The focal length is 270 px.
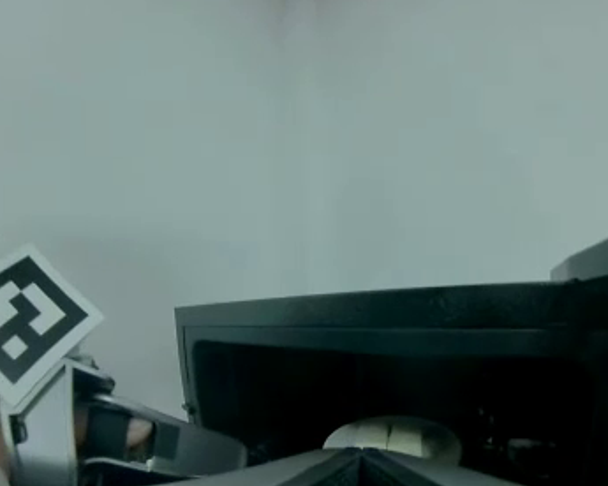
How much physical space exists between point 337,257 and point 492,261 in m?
0.393

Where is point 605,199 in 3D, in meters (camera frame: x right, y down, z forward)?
(0.572, -0.139, 0.338)

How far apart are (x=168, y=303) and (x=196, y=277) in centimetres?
9.7

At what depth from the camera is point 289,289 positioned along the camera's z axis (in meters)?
0.816

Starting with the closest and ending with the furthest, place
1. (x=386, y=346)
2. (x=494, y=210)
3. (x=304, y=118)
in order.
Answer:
1. (x=386, y=346)
2. (x=494, y=210)
3. (x=304, y=118)

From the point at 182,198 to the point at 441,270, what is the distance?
0.654m

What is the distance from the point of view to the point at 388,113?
710mm

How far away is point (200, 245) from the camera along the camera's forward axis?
70.8cm

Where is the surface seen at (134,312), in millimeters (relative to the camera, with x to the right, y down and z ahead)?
(-382, 132, 560)

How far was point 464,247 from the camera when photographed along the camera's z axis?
515 mm

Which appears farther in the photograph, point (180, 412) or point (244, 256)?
point (244, 256)

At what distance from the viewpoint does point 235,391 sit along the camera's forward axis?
10.21 inches

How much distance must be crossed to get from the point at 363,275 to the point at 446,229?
233 mm

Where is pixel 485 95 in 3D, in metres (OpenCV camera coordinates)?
(0.403, -0.385, 0.544)

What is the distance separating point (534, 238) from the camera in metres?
0.421

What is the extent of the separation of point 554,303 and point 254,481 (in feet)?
0.412

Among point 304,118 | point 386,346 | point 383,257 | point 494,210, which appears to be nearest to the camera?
point 386,346

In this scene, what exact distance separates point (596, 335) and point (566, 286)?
0.023m

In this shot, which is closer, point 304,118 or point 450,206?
point 450,206

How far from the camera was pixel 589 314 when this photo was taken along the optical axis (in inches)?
2.40

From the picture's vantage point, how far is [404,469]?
6.3cm

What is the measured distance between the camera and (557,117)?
42.7 centimetres

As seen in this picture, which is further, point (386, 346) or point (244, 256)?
point (244, 256)
